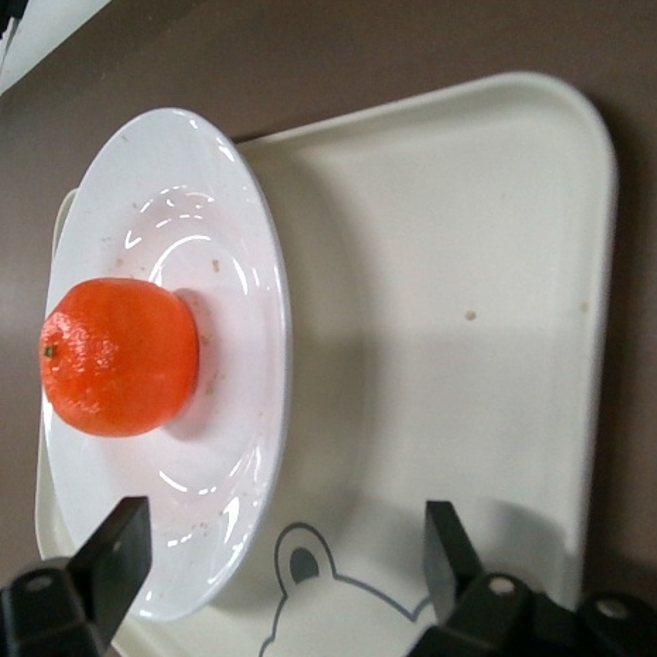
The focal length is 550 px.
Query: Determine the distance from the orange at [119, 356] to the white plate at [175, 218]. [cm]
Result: 7.6 cm
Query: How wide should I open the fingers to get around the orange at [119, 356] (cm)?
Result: 6.8 cm
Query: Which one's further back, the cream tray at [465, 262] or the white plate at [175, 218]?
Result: the white plate
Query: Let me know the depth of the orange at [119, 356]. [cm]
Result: 22.6 cm
